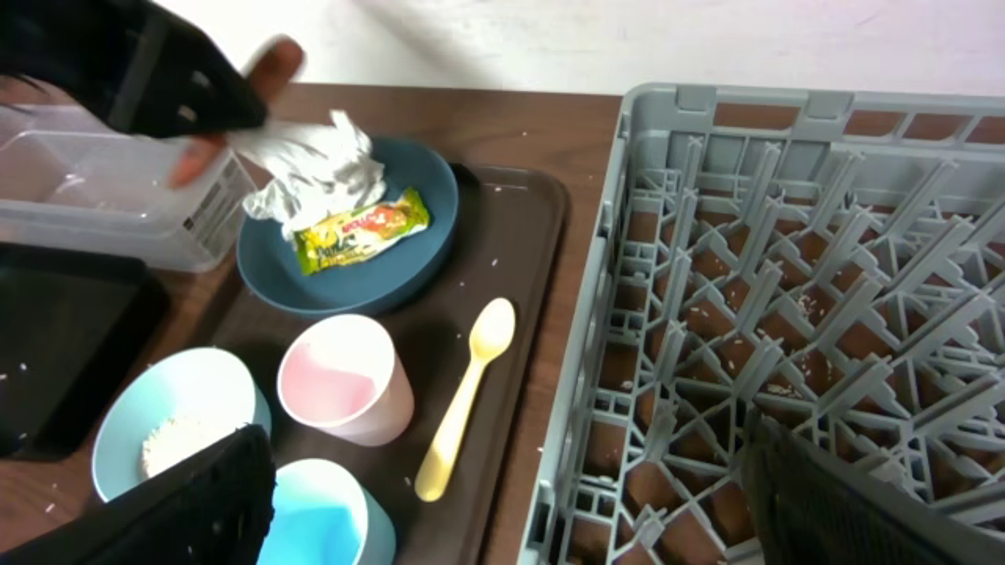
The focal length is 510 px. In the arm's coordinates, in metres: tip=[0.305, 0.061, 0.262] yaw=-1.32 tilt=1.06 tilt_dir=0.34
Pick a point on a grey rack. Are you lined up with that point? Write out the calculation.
Grey rack: at (793, 287)
Going straight down, the gripper lands: below the picture
Gap right in the picture ≈ 0.186 m
Gap up in the picture ≈ 0.196 m
Picture right, in the arm's axes = (cos(yaw), sin(yaw)) = (cos(-1.32), sin(-1.32)) = (0.248, -0.969)
Picture up, in the arm's axes = (-sin(yaw), cos(yaw)) = (0.969, 0.248)
Move = gap right × picture right + gap up × picture up = 0.186 × (0.248, -0.969) + 0.196 × (0.969, 0.248) = (0.236, -0.132) m
New position = tip + move = (0.305, 0.061) + (0.236, -0.132) = (0.541, -0.071) m
Distance to move = √(0.236² + (-0.132)²) = 0.270 m
Lined up (within 0.02 m)? 0.270 ≥ 0.02, so no
